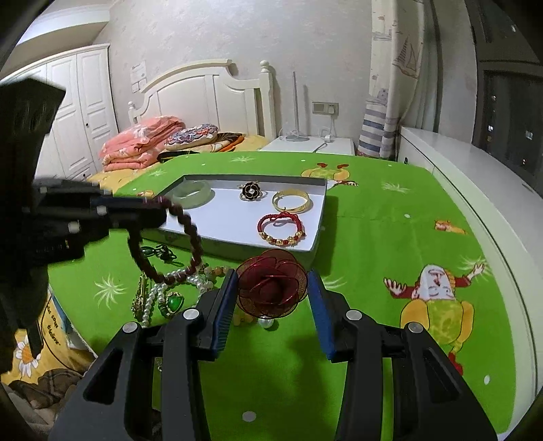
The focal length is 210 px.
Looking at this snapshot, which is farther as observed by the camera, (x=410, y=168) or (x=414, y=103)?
(x=414, y=103)

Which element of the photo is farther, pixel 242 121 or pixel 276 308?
pixel 242 121

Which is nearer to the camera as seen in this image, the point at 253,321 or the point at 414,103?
the point at 253,321

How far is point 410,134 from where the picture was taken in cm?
57.5

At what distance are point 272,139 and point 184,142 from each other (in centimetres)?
60.6

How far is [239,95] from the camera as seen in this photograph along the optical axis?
1270 millimetres

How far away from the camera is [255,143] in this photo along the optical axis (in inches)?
50.04

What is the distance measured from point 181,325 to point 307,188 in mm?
307

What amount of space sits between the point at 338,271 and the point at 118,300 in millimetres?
267

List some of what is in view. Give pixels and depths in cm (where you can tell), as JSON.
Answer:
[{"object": "green-clothed bench", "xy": [373, 237], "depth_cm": 25.2}, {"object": "red wire-mesh rose", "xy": [271, 287]}]

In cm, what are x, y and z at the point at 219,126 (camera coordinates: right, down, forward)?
(-41.9, -75.9, 146.1)

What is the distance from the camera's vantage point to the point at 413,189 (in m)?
0.351

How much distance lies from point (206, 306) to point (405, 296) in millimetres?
192

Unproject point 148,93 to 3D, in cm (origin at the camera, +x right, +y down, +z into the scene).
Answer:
(-116.3, -122.7, 141.4)

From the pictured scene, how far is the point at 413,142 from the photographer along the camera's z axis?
55.8 centimetres

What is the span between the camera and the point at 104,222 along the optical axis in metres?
0.097

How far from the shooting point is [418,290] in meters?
0.177

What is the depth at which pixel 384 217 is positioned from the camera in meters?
0.284
